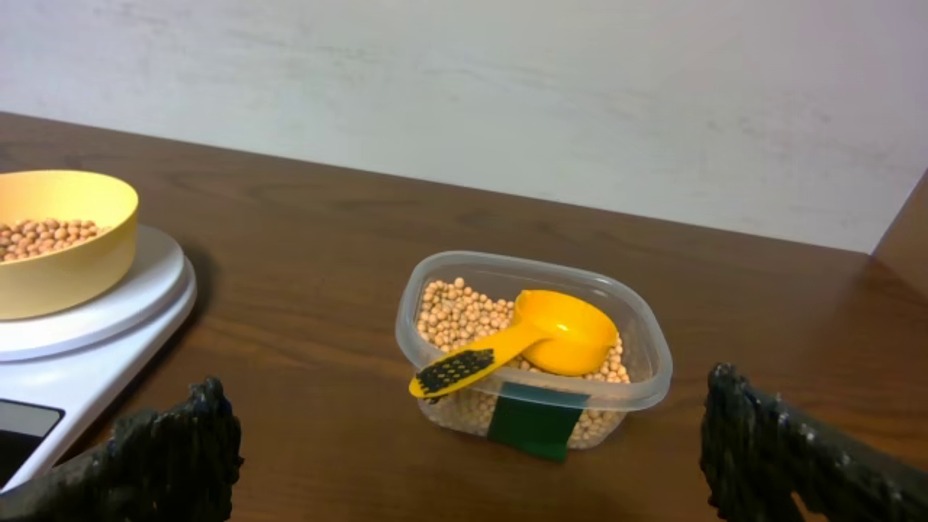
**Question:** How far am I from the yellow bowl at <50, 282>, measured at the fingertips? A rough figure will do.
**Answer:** Roughly 11 in

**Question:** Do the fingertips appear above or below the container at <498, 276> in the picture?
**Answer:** Below

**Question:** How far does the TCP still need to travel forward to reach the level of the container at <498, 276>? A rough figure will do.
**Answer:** Roughly 9 in

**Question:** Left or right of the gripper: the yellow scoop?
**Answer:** Right

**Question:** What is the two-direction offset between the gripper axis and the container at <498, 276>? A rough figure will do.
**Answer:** Right 1 in; down 3 in

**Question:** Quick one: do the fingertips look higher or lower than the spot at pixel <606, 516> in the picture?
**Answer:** Higher

